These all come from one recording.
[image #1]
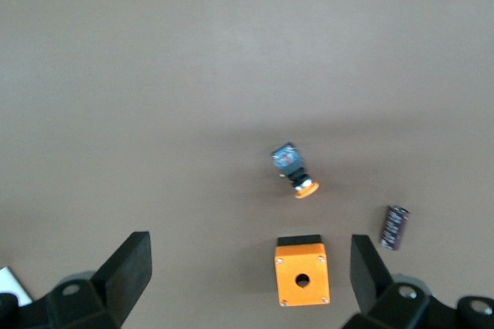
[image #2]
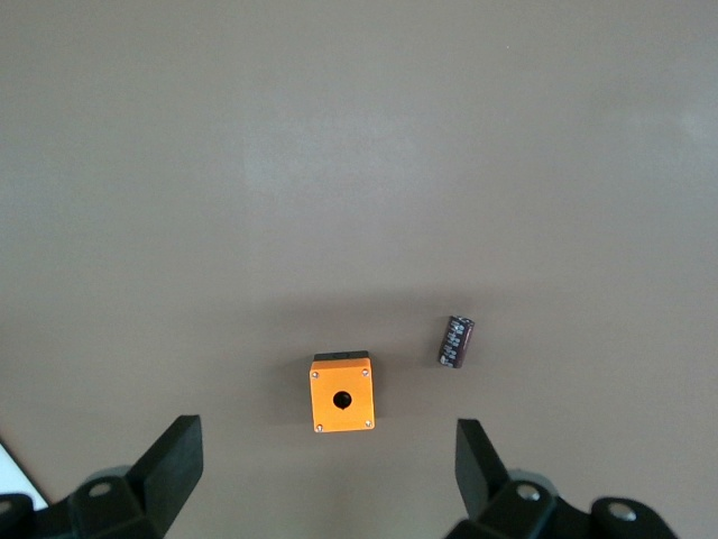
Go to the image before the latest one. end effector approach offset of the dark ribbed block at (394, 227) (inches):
13
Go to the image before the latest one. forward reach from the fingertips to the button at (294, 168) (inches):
13
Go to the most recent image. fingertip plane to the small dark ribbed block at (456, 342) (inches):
15
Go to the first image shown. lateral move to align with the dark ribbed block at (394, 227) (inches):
right by 8
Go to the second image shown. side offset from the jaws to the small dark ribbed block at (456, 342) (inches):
right by 5
